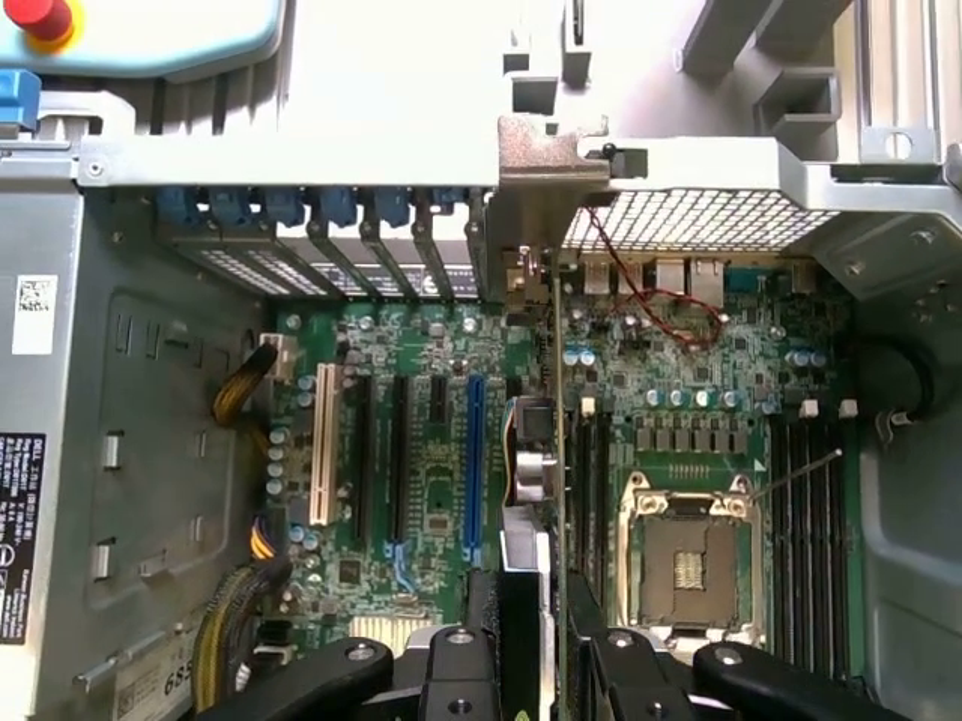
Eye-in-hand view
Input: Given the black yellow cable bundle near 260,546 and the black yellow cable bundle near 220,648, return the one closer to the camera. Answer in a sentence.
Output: Pretty sure it's the black yellow cable bundle near 220,648.
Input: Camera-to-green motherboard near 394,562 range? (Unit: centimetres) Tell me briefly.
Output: 32.0 centimeters, roughly.
